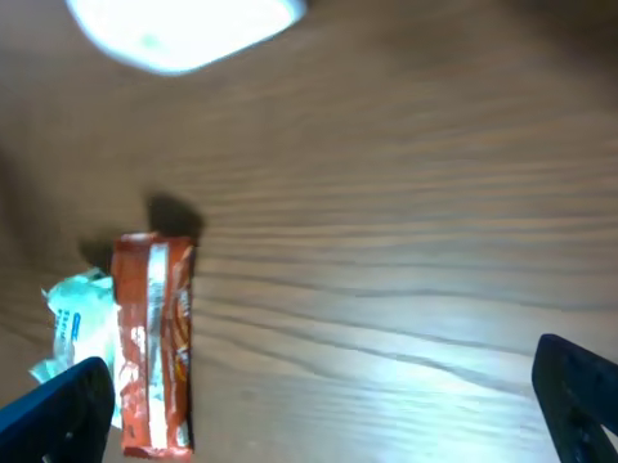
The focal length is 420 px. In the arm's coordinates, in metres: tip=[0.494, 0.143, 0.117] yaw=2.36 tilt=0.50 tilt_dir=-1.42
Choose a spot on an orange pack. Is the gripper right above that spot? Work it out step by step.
Orange pack: at (152, 257)
Going straight down, the gripper lands at: (412, 267)
Offset right in the picture ≈ -0.143 m
Offset up in the picture ≈ -0.002 m
Picture right, in the arm's axes = (cos(yaw), sin(yaw)) = (cos(2.36), sin(2.36)) = (-0.710, 0.704)
Picture up, in the arm's axes = (-sin(yaw), cos(yaw)) = (-0.704, -0.710)
Move = offset right × picture right + offset up × picture up = -0.143 × (-0.710, 0.704) + (-0.002) × (-0.704, -0.710) = (0.103, -0.099) m
New position = tip + move = (0.494, 0.143) + (0.103, -0.099) = (0.597, 0.044) m
Length of the move = √(0.103² + (-0.099)²) = 0.143 m
Lined up (within 0.02 m)? 0.143 ≥ 0.02, so no
